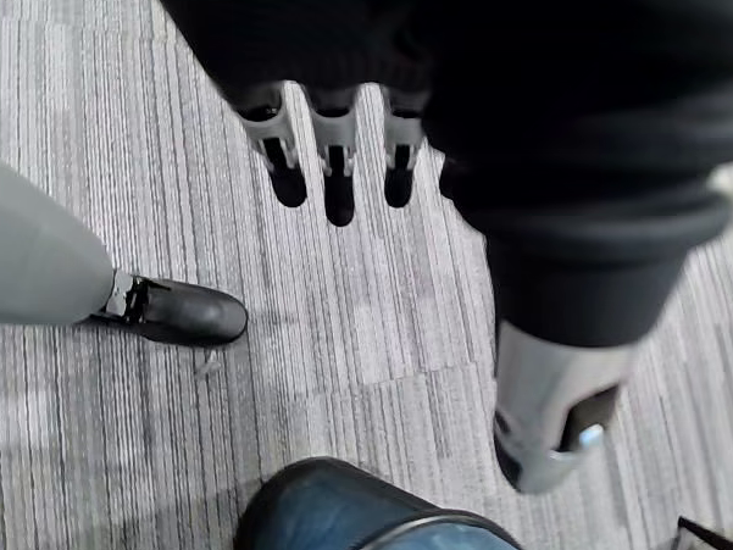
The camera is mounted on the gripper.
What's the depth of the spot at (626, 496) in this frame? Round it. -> ~63 cm
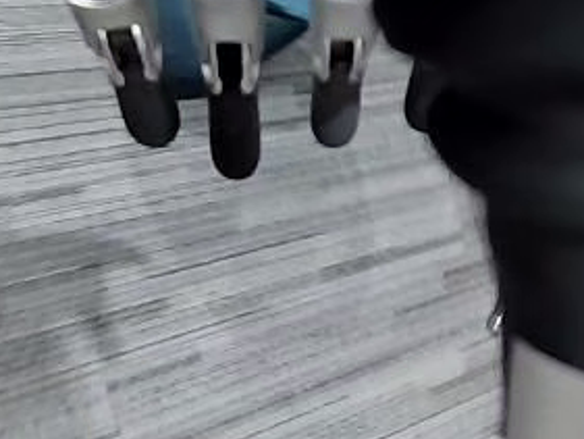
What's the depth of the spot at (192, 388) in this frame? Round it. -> ~59 cm
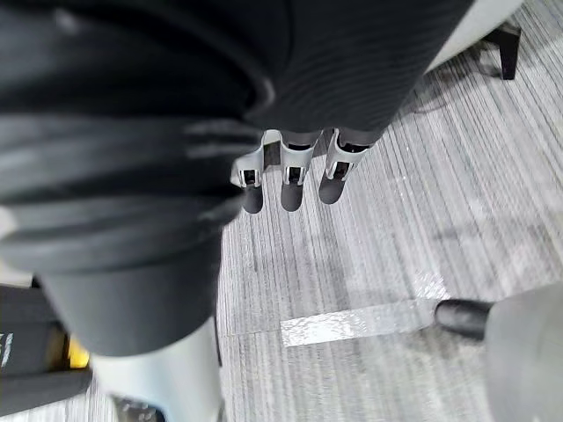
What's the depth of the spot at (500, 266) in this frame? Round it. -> ~46 cm
